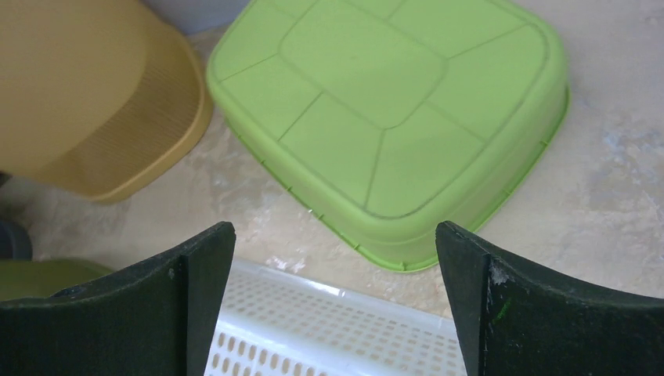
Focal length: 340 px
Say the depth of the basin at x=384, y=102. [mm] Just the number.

292

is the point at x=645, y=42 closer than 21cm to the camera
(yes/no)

no

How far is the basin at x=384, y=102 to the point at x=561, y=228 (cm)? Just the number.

19.4

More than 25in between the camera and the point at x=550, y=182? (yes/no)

no

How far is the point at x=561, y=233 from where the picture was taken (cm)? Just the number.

29.8

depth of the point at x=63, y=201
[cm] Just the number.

48.7

